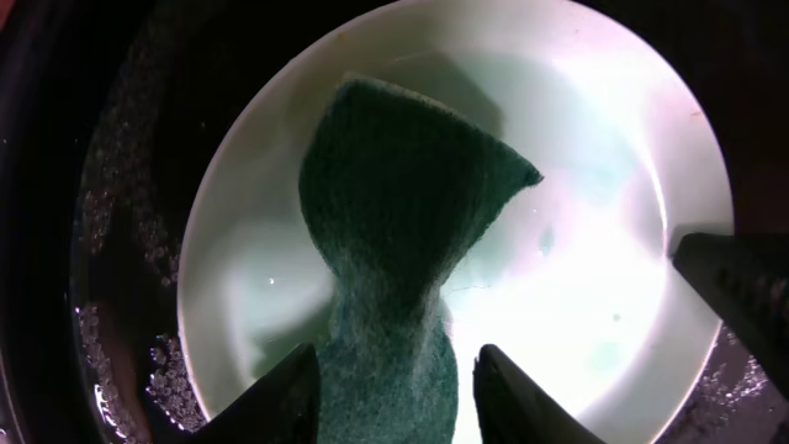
**Is there more horizontal room between the pale mint plate at column 565, row 290 and the left edge of the photo than between it and the right edge?**
yes

**Would the pale mint plate at column 565, row 290 mostly fit inside a crop of the image's left half?**
no

